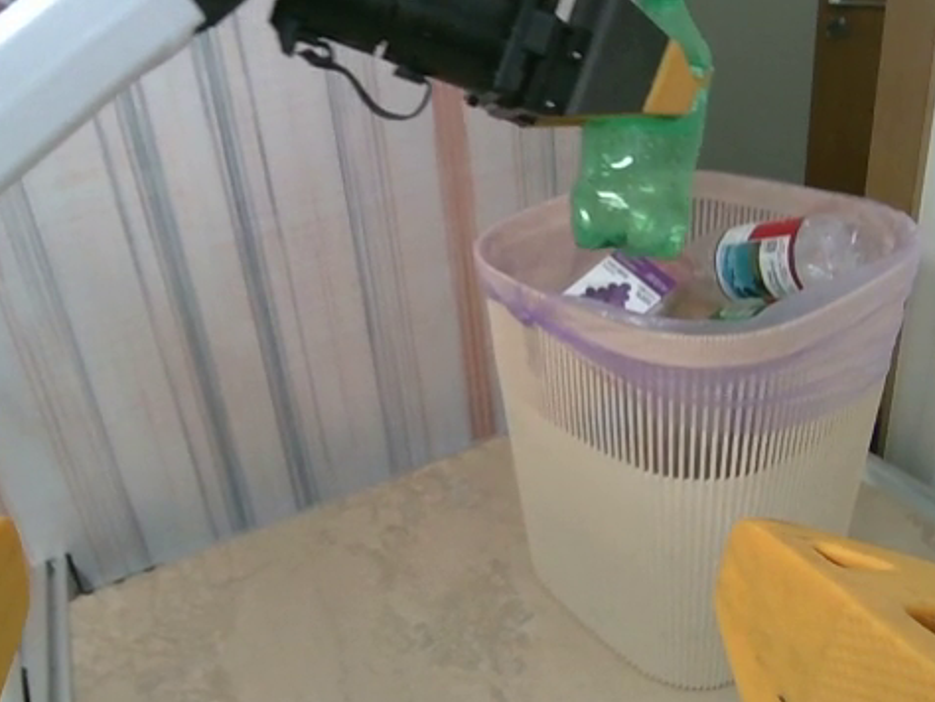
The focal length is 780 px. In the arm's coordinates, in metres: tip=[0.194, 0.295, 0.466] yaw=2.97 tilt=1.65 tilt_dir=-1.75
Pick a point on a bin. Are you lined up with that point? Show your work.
Bin: pixel (659, 436)
Going straight down, the gripper lands: below the picture
Offset right in the picture ~ 0.133 m
Offset up in the picture ~ 0.297 m
Picture right, in the arm's axes = (cos(yaw), sin(yaw)) = (cos(2.97), sin(2.97)) = (-0.985, 0.171)
Picture up, in the arm's axes = (-sin(yaw), cos(yaw)) = (-0.171, -0.985)
Move = offset right * picture right + offset up * picture up = 0.133 * (-0.985, 0.171) + 0.297 * (-0.171, -0.985) = (-0.182, -0.270) m
Target = tip + move = (0.194, 0.295) + (-0.182, -0.270) = (0.012, 0.025) m
Length of the move = sqrt((-0.182)**2 + (-0.270)**2) = 0.326 m
Lined up (within 0.02 m)? 0.326 >= 0.02, so no
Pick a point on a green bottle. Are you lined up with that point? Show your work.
Green bottle: pixel (634, 186)
Going straight down, the gripper lands: below the picture
Offset right in the picture ~ 0.124 m
Offset up in the picture ~ 0.309 m
Picture right, in the arm's axes = (cos(yaw), sin(yaw)) = (cos(2.97), sin(2.97)) = (-0.985, 0.171)
Picture up, in the arm's axes = (-sin(yaw), cos(yaw)) = (-0.171, -0.985)
Move = offset right * picture right + offset up * picture up = 0.124 * (-0.985, 0.171) + 0.309 * (-0.171, -0.985) = (-0.175, -0.283) m
Target = tip + move = (0.194, 0.295) + (-0.175, -0.283) = (0.019, 0.012) m
Length of the move = sqrt((-0.175)**2 + (-0.283)**2) = 0.333 m
Lined up (within 0.02 m)? 0.333 >= 0.02, so no
